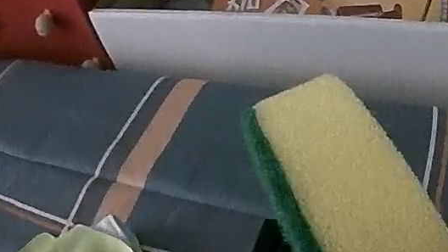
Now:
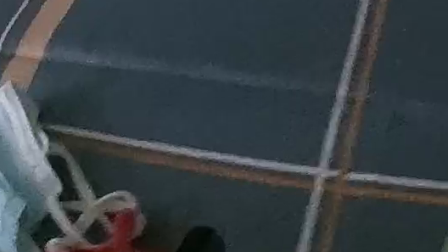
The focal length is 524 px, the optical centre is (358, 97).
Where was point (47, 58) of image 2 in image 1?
[147, 189]
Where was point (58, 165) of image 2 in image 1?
out of view
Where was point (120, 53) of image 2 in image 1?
[219, 193]
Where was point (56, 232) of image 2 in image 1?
out of view
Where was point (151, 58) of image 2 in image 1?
[247, 201]
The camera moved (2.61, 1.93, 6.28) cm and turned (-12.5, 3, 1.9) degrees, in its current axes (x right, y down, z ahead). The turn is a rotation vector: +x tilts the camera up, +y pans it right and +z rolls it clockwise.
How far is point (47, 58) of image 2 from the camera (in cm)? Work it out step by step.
Same point in image 1: (147, 189)
Lens distortion: too large to triangulate
Depth: about 28.3 cm
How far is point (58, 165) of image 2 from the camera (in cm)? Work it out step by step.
Same point in image 1: out of view, so can't triangulate
Depth: about 23.9 cm
